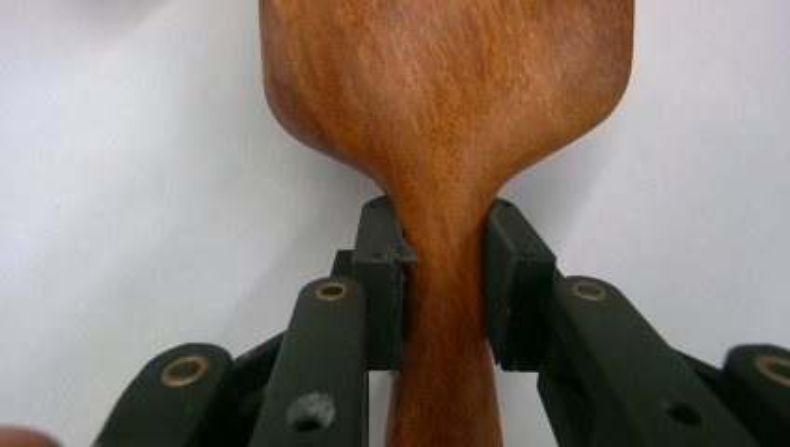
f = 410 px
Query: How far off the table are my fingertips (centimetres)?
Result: 1.9 cm.
